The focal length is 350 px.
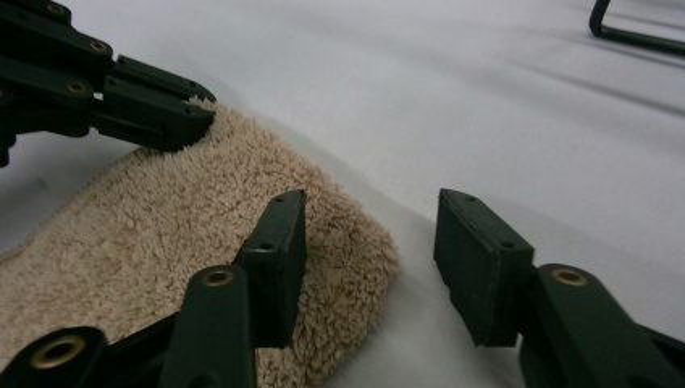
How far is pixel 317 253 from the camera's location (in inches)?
3.82

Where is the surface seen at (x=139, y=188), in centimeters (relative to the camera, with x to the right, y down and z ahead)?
(-7.5, -0.2, 13.1)

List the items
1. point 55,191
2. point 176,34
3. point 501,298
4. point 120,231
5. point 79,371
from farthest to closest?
point 176,34
point 55,191
point 120,231
point 501,298
point 79,371

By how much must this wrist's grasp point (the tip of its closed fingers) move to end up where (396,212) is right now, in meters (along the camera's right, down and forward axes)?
(0.011, 0.000, 0.013)

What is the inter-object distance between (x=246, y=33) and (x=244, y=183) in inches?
4.74

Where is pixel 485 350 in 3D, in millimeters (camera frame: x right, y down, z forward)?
(41, 45, 99)

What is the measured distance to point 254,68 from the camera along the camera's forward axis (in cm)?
18.2

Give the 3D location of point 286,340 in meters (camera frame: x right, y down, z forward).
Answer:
(-0.011, 0.030, 0.071)

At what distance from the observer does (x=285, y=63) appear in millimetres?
178

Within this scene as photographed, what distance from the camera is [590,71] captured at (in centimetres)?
13.3

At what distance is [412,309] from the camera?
0.359 ft

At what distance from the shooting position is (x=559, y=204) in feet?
0.37

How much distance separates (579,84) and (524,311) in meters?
0.10

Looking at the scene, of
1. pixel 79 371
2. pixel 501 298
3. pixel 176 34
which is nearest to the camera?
pixel 79 371

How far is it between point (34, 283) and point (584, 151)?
0.19 meters

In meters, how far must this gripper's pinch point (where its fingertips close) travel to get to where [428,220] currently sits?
0.02

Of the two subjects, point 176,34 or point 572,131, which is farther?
point 176,34

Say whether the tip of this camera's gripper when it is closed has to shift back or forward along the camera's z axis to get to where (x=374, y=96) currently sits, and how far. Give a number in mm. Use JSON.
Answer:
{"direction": "forward", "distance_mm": 41}

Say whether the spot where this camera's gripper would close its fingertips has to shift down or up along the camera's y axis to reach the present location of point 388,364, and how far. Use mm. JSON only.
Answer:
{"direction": "down", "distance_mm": 44}

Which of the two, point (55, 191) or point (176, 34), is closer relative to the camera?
point (55, 191)

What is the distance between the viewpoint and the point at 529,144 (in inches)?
4.93

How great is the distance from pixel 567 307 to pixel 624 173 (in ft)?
0.27

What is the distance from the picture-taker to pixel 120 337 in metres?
0.09

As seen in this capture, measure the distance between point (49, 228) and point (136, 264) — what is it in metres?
0.06

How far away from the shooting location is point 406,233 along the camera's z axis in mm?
121

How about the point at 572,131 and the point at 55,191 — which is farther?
the point at 55,191

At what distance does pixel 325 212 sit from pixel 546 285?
0.194 feet
